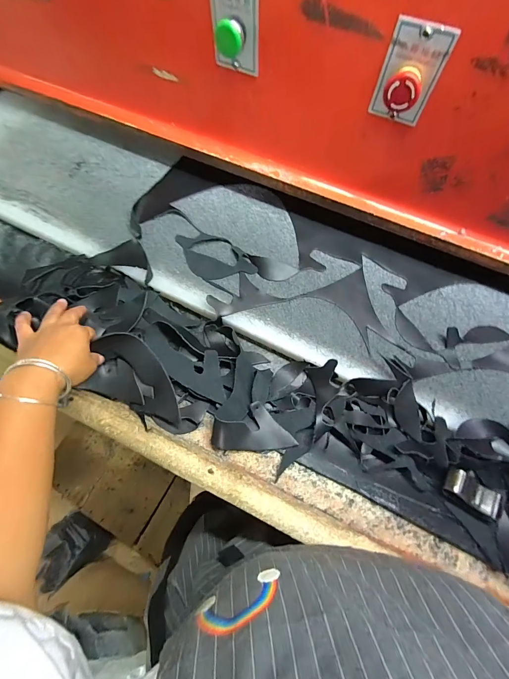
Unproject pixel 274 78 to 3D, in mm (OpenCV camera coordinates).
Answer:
(26, -343, 396)

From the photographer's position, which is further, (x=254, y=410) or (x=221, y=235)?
(x=221, y=235)

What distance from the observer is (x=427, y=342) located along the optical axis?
485 millimetres

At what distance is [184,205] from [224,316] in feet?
0.775

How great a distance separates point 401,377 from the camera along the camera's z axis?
0.446 m

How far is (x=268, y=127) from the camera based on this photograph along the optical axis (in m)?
0.462

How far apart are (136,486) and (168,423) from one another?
0.962 m

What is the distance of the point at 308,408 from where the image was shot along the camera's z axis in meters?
0.466

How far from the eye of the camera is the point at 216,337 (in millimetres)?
524

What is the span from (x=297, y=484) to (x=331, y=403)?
0.129m

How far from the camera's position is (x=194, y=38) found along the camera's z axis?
15.51 inches

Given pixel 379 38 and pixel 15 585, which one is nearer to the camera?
pixel 15 585

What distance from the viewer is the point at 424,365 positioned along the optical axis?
1.556 feet

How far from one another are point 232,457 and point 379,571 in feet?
0.816

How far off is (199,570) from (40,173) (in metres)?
0.766

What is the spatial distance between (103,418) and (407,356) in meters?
0.468

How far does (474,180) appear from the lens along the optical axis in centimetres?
39.1

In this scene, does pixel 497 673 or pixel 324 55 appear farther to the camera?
pixel 324 55

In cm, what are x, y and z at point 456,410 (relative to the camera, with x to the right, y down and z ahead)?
(30.3, 10.6, 45.2)

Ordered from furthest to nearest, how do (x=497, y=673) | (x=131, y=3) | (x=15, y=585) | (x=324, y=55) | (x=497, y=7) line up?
(x=131, y=3), (x=324, y=55), (x=497, y=7), (x=15, y=585), (x=497, y=673)

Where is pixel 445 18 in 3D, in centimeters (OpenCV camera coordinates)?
(17.8, -29.9, 28.1)

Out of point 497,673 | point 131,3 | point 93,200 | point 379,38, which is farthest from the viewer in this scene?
point 93,200

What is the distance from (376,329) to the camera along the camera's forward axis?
491 millimetres
